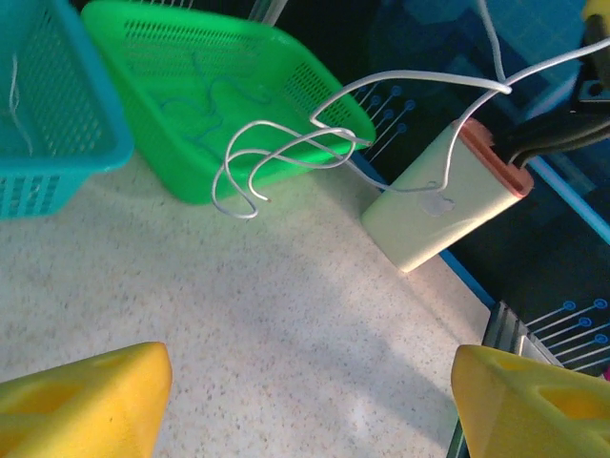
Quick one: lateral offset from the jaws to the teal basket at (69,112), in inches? left: 8.5 inches
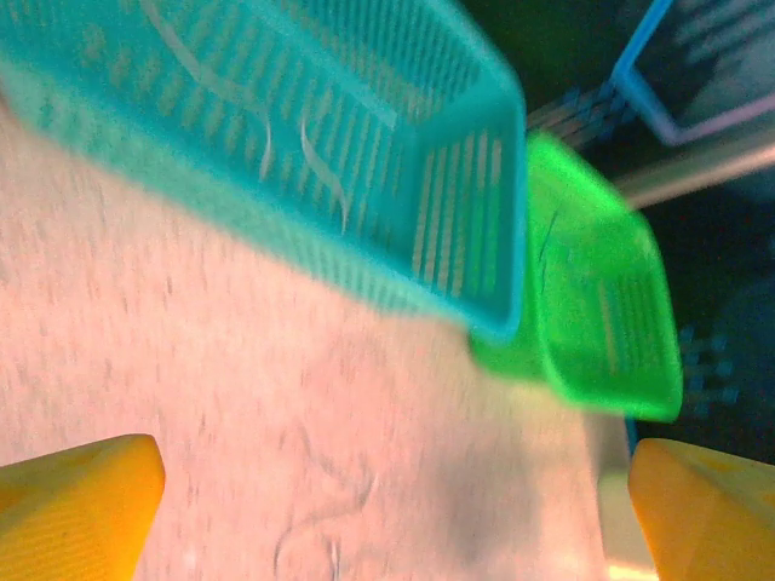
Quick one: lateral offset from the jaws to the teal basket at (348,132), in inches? left: 1.7 inches
